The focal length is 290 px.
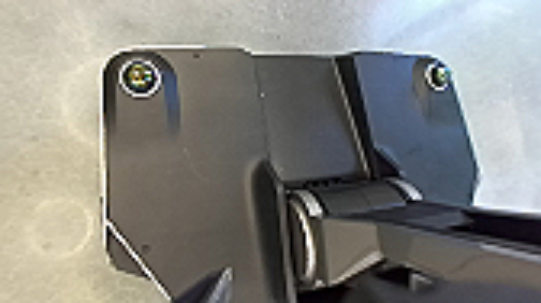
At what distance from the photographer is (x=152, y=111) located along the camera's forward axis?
0.422 meters

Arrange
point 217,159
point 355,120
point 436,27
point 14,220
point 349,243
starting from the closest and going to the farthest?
point 349,243
point 217,159
point 355,120
point 14,220
point 436,27

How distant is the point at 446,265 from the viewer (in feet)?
0.748

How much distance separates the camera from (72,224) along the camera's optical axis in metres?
0.649

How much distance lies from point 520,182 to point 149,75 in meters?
1.272

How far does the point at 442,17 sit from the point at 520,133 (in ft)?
1.710

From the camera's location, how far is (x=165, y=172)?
1.350ft

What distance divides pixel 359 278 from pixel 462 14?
114.1 centimetres

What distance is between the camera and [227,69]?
46.7 cm

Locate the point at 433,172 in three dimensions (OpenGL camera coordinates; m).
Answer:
(0.301, -0.039, -0.541)

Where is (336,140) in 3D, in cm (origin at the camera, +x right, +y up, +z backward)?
(12.0, 2.1, -53.1)

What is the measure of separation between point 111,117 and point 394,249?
1.279 ft

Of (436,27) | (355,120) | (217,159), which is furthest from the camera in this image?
(436,27)

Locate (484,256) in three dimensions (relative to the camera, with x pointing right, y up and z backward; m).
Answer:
(0.143, -0.070, -0.194)

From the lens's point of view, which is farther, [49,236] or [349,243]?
[49,236]

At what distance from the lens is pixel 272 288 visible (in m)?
0.392

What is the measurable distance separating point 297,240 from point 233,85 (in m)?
0.254

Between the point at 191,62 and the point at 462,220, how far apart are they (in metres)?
0.415

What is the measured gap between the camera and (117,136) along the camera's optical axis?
40.4 centimetres

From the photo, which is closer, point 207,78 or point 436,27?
point 207,78

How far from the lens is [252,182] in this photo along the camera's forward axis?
0.427 m

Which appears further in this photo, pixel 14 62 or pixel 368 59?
pixel 14 62

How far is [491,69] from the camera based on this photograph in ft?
3.519
